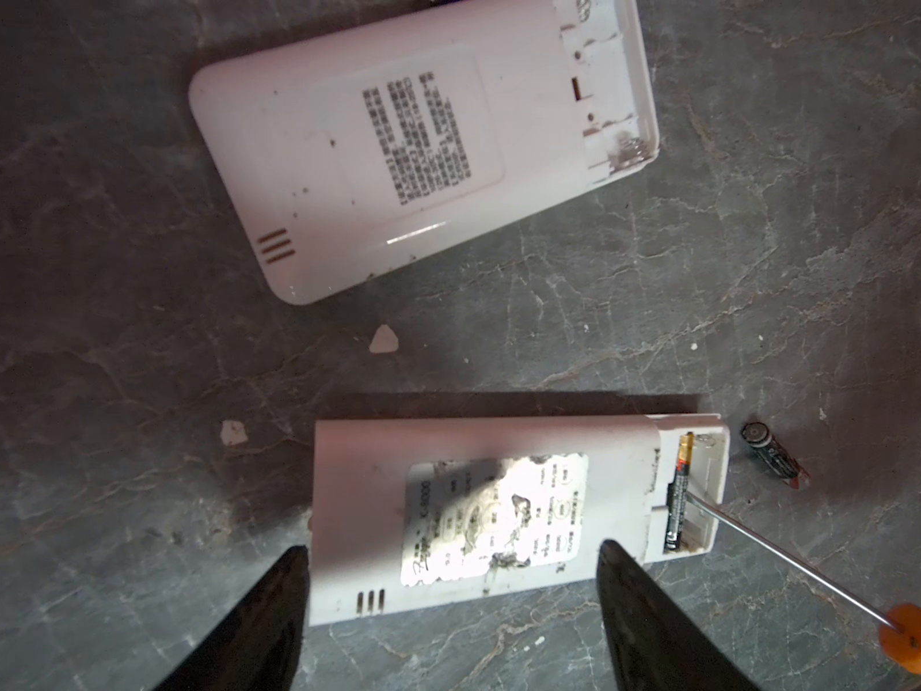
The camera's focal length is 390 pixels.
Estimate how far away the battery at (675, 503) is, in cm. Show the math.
Actual span ≈ 4.3 cm
Endpoints: (670, 550), (684, 435)
Apparent span = √((684 − 670)² + (550 − 435)²) = 116 px
Depth = focal length × actual span / apparent span = 390 × 4.3 / 116 = 14.5 cm
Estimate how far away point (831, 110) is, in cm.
16.6
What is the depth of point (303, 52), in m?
0.090
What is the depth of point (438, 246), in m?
0.107
